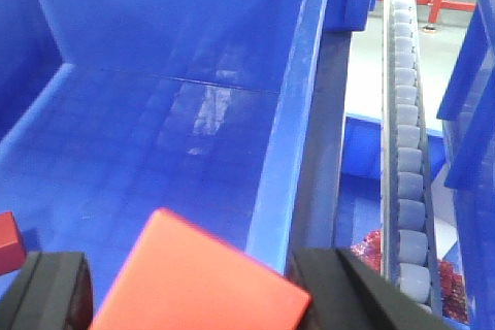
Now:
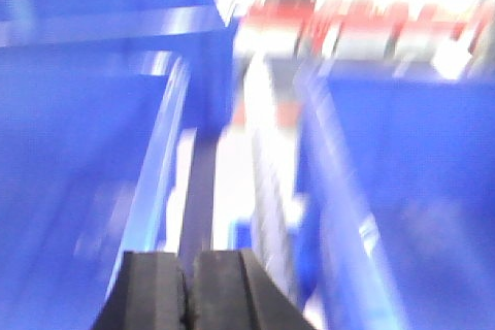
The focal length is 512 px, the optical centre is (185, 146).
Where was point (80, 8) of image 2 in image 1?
out of view
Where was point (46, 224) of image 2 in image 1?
[158, 116]
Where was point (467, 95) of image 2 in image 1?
out of view
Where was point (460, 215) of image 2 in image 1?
out of view
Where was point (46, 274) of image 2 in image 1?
[158, 171]
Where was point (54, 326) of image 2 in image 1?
hidden
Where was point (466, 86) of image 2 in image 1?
out of view
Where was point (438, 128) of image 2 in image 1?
out of view
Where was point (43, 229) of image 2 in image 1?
[155, 121]
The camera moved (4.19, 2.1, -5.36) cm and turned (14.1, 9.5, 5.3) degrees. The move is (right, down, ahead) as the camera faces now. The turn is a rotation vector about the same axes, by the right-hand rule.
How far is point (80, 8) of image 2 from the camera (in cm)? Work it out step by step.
In image 1: out of view, so can't triangulate
Depth ≈ 94.6 cm
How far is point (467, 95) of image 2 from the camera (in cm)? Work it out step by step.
In image 1: out of view, so can't triangulate
Depth ≈ 57.3 cm
